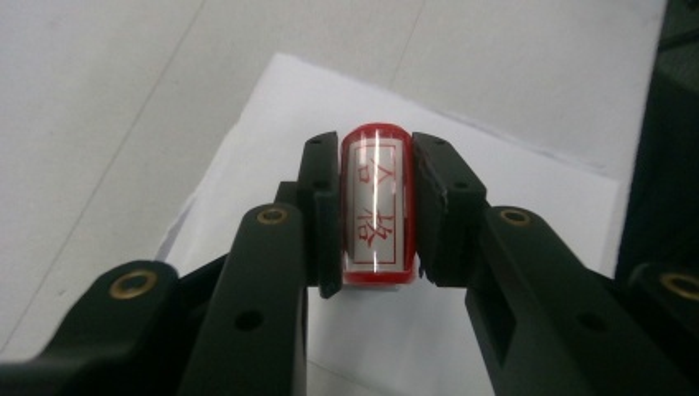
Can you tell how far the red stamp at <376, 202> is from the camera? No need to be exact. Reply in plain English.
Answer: The range from the camera to the red stamp at <376, 202> is 0.10 metres.
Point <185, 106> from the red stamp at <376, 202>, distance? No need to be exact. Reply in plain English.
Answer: The 3D distance between point <185, 106> and the red stamp at <376, 202> comes to 0.10 metres.
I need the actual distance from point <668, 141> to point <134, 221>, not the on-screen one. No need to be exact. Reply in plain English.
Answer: The distance separating point <668, 141> and point <134, 221> is roughly 0.35 metres.
